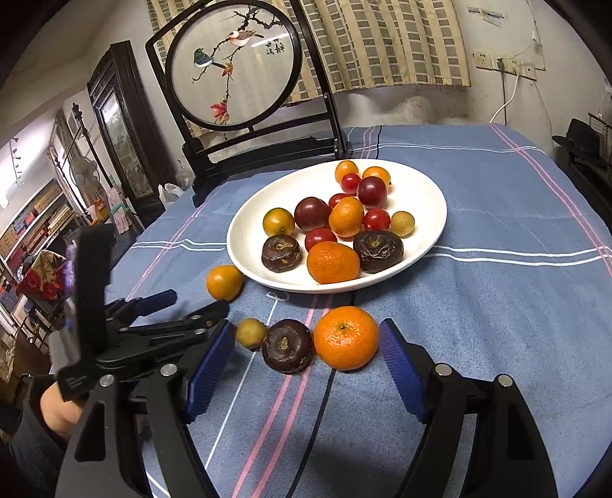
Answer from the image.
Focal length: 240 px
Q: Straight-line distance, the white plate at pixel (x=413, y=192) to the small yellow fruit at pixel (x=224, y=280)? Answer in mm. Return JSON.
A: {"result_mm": 243}
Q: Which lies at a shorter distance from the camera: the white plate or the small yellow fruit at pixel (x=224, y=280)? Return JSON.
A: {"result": "small yellow fruit"}
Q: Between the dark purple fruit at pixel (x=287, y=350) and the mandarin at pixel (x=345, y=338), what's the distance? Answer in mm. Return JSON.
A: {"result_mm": 47}
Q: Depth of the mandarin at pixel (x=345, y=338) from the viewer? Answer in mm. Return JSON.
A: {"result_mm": 140}
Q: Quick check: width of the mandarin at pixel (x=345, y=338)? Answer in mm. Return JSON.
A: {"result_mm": 43}
